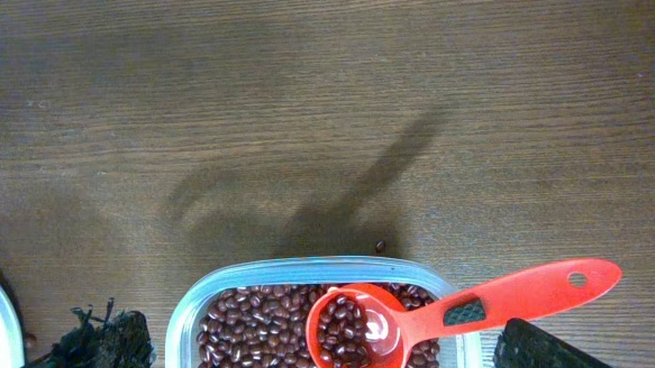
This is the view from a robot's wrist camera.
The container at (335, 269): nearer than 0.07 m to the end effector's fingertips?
no

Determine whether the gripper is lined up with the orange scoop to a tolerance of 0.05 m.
no

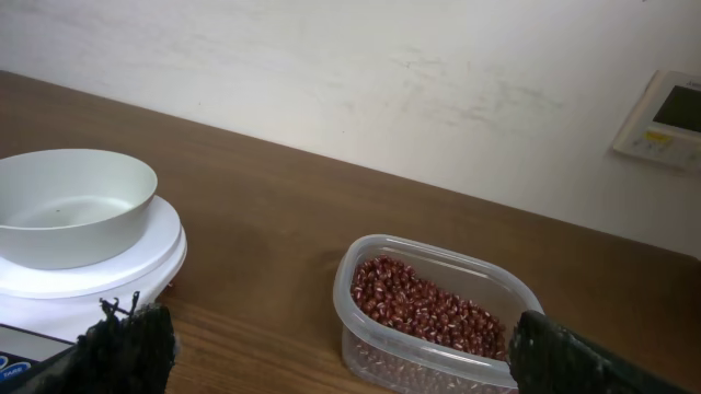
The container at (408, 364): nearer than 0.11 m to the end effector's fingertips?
no

